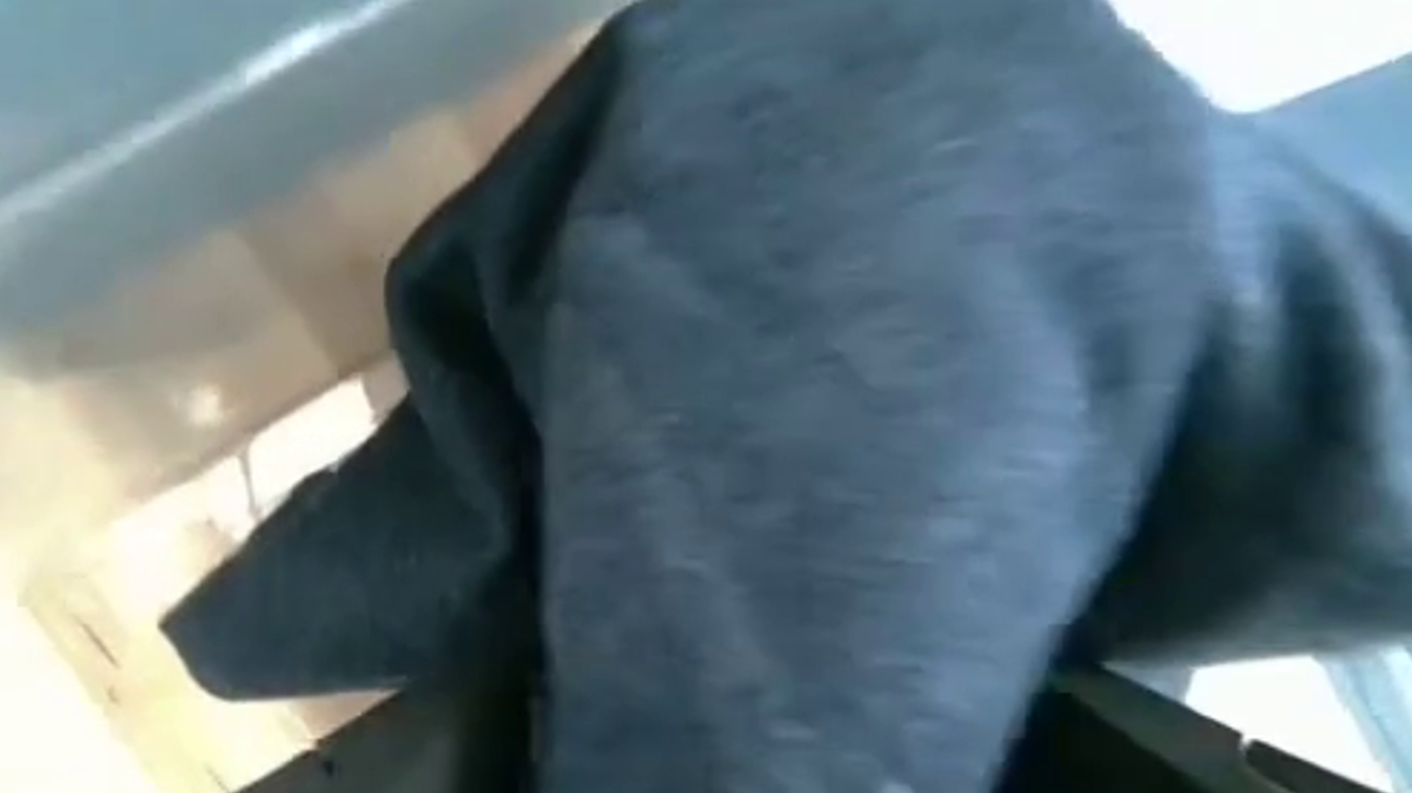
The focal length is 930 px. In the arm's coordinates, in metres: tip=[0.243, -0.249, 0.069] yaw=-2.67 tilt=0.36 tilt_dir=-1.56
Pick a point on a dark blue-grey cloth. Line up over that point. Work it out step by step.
Dark blue-grey cloth: at (892, 528)
Spot straight below the gripper: (760, 659)
Error right in the image ≈ 0.001 m
Error up in the image ≈ 0.017 m
Image right, in the arm's axes = (cos(yaw), sin(yaw)) = (cos(-2.67), sin(-2.67)) = (-0.891, -0.454)
Image up, in the arm's axes = (-sin(yaw), cos(yaw)) = (0.454, -0.891)
Move = error right × image right + error up × image up = 0.001 × (-0.891, -0.454) + 0.017 × (0.454, -0.891) = (0.007, -0.016) m
New position = tip + move = (0.243, -0.249) + (0.007, -0.016) = (0.250, -0.265) m
Distance to move = √(0.007² + (-0.016)²) = 0.017 m
Lined up to begin with (within 0.02 m)? 0.017 < 0.02, so yes
